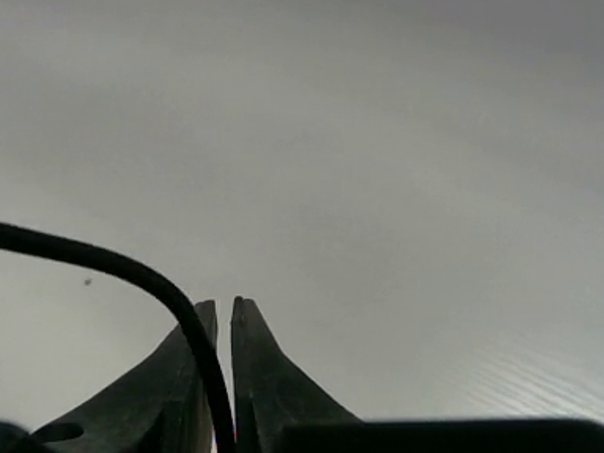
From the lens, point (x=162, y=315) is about 42 centimetres away.
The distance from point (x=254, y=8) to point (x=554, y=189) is 29 centimetres.
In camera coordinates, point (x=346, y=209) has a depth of 43 centimetres.
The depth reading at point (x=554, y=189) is 41 centimetres.
